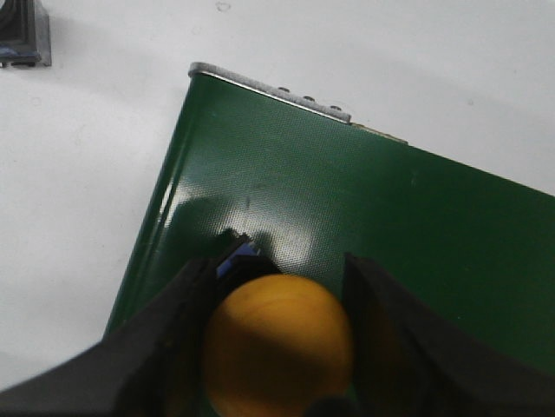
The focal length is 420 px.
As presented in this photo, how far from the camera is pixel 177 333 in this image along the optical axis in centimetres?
8.5

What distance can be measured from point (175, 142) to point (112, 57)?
0.10 metres

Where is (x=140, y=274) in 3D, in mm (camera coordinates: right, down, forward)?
(-62, 38, 193)

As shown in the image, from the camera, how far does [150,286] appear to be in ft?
0.63

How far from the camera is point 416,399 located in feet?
0.25

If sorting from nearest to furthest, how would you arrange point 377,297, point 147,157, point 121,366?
point 121,366 < point 377,297 < point 147,157

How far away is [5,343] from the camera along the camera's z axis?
243 mm

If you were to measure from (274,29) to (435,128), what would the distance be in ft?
0.42

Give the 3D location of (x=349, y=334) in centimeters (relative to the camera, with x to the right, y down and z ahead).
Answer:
(1.8, 3.7, 10.9)

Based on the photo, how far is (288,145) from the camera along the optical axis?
20.6 centimetres

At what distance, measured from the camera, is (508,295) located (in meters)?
0.22

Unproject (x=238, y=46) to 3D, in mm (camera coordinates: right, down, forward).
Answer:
(-26, -92, 277)

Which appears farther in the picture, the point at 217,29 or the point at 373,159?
the point at 217,29

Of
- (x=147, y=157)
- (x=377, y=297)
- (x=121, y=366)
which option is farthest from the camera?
(x=147, y=157)

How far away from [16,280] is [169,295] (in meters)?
0.20

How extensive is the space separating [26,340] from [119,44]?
0.18 metres

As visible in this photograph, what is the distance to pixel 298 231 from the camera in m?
0.20

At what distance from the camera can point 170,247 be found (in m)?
0.20

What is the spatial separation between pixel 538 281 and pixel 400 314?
0.576ft

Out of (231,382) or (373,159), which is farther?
(373,159)

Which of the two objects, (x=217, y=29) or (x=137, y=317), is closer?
(x=137, y=317)

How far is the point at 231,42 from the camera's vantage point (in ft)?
0.91

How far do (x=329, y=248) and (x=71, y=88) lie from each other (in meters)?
0.18
